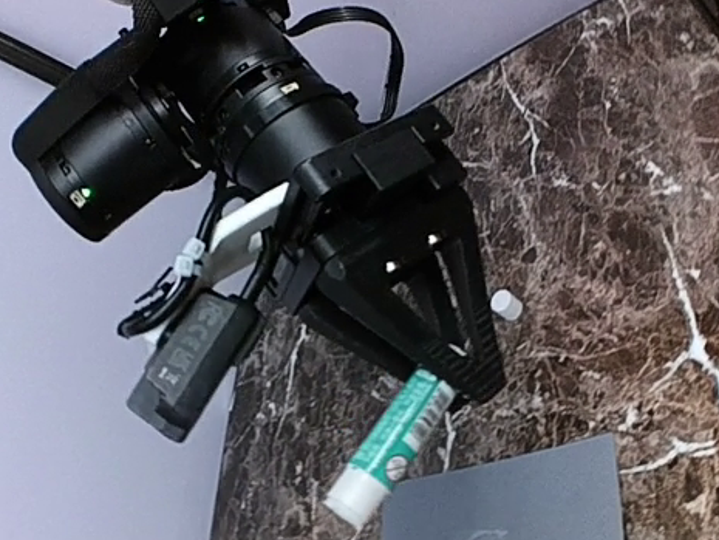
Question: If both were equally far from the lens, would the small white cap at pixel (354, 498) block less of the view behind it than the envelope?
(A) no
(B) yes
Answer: (B) yes

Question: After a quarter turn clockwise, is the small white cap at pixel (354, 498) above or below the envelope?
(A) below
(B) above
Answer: (B) above

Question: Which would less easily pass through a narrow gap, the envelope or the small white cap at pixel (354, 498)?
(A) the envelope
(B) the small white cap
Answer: (A) the envelope

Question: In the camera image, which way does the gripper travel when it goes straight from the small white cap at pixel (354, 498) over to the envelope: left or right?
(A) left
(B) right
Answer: (B) right

